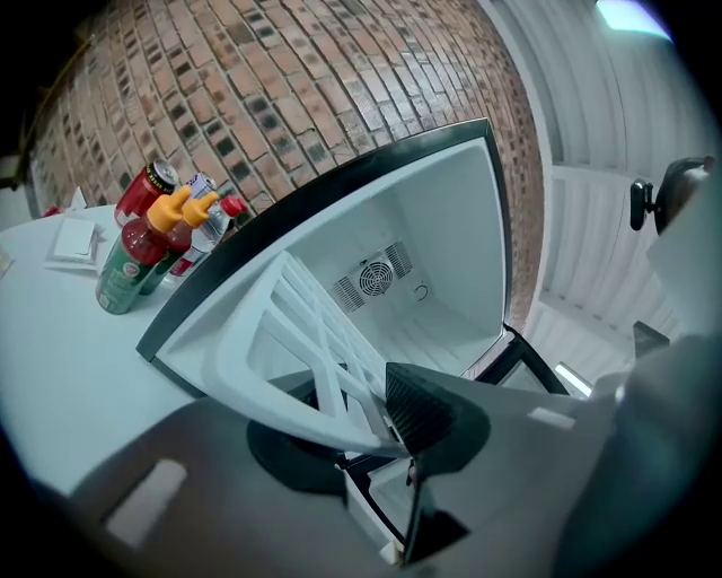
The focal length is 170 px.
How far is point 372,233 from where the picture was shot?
34.6 cm

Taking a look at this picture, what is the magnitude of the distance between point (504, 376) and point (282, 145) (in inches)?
27.47

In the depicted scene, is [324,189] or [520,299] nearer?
[324,189]

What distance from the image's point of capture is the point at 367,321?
431 mm

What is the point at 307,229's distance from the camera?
11.5 cm

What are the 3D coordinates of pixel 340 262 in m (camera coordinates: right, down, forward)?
(-0.046, -0.048, 0.348)

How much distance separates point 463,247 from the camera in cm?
26.8

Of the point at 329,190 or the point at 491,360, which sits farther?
the point at 491,360

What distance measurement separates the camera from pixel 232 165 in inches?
11.62

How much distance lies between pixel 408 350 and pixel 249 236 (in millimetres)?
403

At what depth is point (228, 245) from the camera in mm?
98

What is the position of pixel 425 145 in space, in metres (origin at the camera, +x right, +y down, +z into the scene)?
(0.055, -0.121, 0.117)

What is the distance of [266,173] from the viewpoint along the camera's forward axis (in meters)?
0.33

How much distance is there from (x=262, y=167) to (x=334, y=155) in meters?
0.18

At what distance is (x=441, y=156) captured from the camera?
12.5 cm

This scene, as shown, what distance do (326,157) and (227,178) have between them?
250mm
